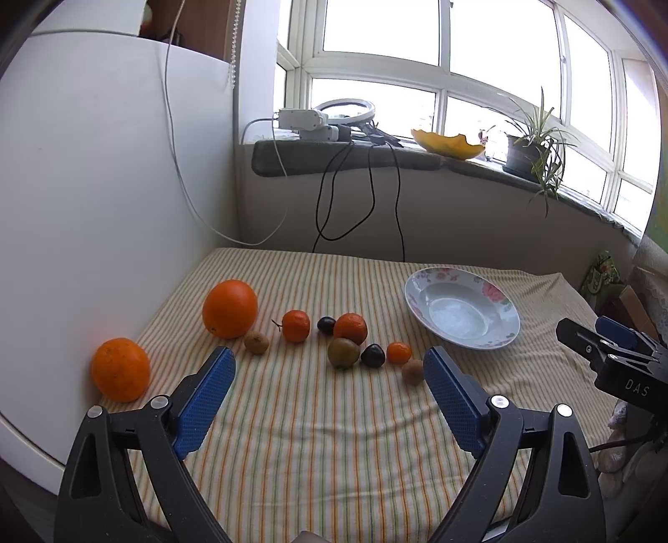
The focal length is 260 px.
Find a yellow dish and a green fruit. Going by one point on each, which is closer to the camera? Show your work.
Yellow dish: pixel (455, 145), depth ~ 45.9 cm
Green fruit: pixel (342, 351), depth ~ 25.3 cm
Comparison: 25.3 < 45.9
Closer to the camera: green fruit
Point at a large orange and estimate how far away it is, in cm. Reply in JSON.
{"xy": [230, 304], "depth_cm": 26.6}
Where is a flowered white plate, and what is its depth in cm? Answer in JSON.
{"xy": [458, 304], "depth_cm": 34.9}
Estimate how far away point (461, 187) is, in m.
0.504
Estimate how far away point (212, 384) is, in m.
0.084
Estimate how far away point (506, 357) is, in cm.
26.6
